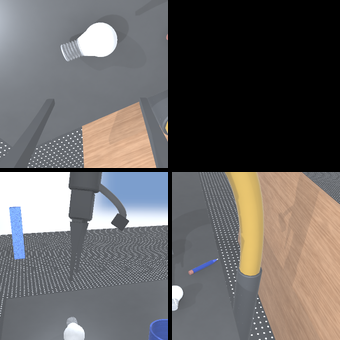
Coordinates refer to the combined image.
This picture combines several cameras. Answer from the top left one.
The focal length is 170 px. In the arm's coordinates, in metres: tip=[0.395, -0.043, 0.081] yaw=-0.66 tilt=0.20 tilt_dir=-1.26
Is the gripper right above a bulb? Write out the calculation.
Bulb: pixel (92, 42)
Spot straight below the gripper: (87, 46)
Error right in the picture ≈ 0.006 m
Error up in the picture ≈ 0.005 m
Picture right, in the arm's axes = (cos(yaw), sin(yaw)) = (cos(-0.66), sin(-0.66)) = (0.790, -0.613)
Picture up, in the arm's axes = (-sin(yaw), cos(yaw)) = (0.613, 0.790)
Move = error right * picture right + error up * picture up = 0.006 * (0.790, -0.613) + 0.005 * (0.613, 0.790) = (0.008, 0.000) m
Goal = tip + move = (0.395, -0.043) + (0.008, 0.000) = (0.403, -0.043) m
Length of the move = sqrt(0.008^2 + 0.000^2) = 0.008 m
Lined up (within 0.02 m)? 0.008 < 0.02, so yes
